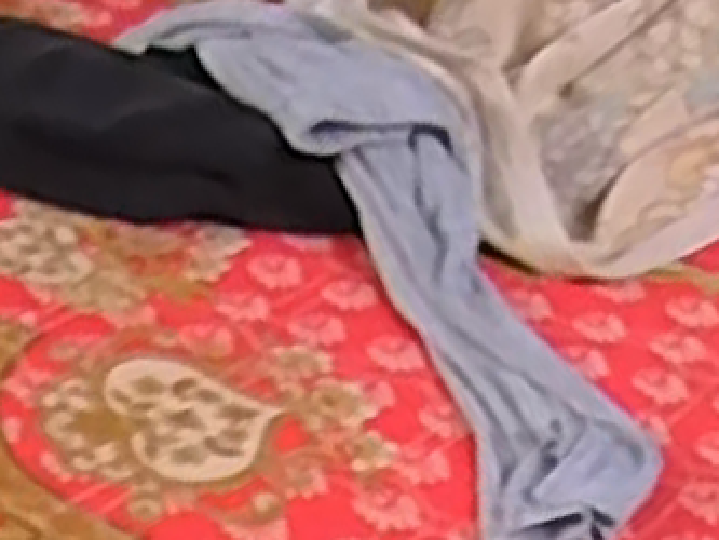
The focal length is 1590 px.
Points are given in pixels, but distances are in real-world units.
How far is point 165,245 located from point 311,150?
4.33 inches

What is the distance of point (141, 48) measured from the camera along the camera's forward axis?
1.163m

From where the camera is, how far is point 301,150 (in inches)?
39.81

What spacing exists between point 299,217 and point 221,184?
0.054 metres

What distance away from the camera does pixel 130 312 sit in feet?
3.007

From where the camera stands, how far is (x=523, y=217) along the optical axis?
3.380ft

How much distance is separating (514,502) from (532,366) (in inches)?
5.56

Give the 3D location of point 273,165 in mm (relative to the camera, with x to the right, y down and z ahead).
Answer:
(-55, -66, 1016)

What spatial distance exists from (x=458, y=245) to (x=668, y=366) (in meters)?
0.150

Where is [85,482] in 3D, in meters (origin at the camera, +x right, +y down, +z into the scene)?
(-0.133, 0.103, 0.764)

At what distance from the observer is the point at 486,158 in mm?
1063

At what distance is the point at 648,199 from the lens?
1.105m

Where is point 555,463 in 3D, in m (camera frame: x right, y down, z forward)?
(0.101, 0.099, 0.807)

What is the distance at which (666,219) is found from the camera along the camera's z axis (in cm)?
111.4

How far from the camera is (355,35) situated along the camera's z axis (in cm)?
116.2

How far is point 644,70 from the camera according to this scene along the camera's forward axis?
46.83 inches

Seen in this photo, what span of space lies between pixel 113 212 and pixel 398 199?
0.591 ft
